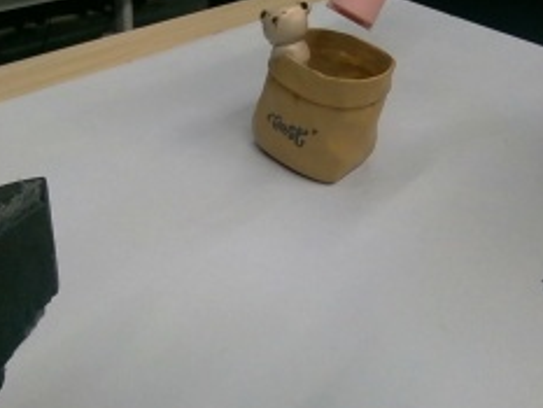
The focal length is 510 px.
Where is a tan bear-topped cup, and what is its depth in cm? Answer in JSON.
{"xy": [315, 115], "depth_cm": 30.7}
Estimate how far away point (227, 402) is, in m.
0.212
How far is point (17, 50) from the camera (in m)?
1.929
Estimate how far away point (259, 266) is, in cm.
27.5
